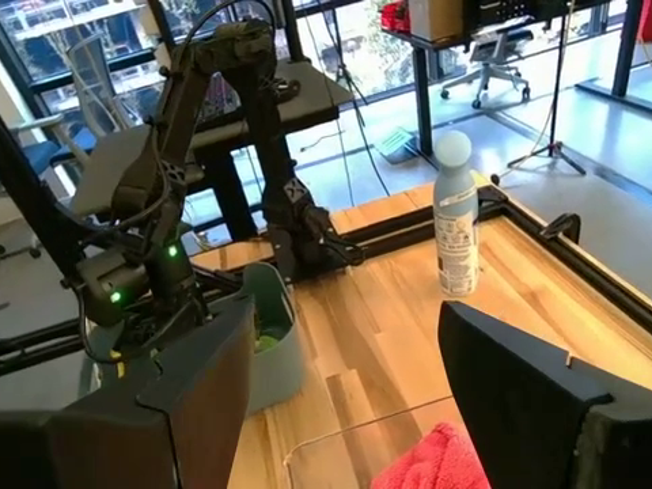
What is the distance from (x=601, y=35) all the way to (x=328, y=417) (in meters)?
4.691

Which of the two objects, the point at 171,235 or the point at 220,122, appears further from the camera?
the point at 220,122

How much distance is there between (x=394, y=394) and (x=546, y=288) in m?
0.289

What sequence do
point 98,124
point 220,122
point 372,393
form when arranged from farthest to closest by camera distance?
point 98,124
point 220,122
point 372,393

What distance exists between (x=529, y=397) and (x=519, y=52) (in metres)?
4.081

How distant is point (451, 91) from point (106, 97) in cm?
269.1

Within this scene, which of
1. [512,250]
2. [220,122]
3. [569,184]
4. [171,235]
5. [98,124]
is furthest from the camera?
[98,124]

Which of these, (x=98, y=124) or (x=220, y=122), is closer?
(x=220, y=122)

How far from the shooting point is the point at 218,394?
0.251 ft

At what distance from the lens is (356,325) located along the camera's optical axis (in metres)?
0.679

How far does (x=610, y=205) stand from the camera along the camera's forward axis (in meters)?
2.198

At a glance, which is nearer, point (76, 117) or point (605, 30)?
point (76, 117)

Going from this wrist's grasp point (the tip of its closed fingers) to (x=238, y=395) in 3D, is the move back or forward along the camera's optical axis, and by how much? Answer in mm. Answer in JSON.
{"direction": "back", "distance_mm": 20}

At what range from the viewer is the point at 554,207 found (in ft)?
7.484

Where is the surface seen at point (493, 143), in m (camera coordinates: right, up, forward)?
(1.113, 0.674, 2.961)

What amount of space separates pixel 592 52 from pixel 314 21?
2.441 metres

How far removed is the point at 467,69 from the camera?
3.623 m

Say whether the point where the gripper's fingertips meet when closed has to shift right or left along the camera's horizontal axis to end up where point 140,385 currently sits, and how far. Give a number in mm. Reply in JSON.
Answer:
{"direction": "left", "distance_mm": 35}

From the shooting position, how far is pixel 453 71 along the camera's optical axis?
3679 mm

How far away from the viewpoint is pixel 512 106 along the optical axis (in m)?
3.369

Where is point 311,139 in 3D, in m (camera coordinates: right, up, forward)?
(-0.118, 0.846, 3.539)

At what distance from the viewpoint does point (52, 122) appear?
9.038 feet

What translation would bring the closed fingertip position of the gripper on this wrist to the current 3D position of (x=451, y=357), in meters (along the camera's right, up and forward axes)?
(0.021, -0.007, -0.010)

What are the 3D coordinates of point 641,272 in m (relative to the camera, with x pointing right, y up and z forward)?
(1.276, -0.113, 1.810)

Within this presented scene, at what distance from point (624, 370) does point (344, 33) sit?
3504 millimetres

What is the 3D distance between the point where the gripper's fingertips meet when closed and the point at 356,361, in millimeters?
532

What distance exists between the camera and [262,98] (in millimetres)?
615
